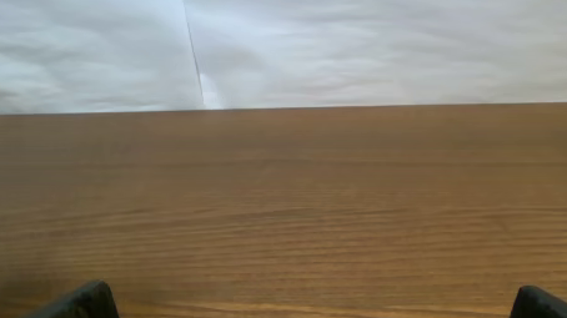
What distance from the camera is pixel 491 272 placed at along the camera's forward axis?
12.44 inches

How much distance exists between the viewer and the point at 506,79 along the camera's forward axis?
0.571m

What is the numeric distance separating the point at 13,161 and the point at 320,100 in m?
0.431

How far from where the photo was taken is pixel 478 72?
573mm

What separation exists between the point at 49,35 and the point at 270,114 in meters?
0.349

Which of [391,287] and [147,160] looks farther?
[147,160]

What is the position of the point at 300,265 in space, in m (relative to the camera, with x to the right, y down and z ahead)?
(0.015, 0.092, 0.347)

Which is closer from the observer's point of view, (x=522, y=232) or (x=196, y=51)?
(x=522, y=232)

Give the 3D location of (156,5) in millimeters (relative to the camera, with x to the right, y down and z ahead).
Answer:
(-175, -213, 595)

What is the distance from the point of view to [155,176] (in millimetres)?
499

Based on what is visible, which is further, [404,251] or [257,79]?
[257,79]

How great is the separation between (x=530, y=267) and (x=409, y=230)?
104 mm

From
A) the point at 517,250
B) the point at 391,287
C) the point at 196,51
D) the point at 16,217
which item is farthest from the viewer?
the point at 196,51

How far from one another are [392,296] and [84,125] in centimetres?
54.5

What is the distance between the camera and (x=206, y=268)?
0.355 metres

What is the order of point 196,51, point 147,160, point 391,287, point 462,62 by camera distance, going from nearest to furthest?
point 391,287 < point 147,160 < point 462,62 < point 196,51

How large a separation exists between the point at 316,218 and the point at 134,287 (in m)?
0.174

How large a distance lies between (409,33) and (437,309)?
1.304 ft

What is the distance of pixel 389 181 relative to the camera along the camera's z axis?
445 millimetres

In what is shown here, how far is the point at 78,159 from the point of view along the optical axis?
0.555 meters

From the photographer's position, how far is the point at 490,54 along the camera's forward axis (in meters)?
0.558

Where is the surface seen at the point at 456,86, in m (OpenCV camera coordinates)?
(0.254, -0.106, 0.588)

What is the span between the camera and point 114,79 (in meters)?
0.664
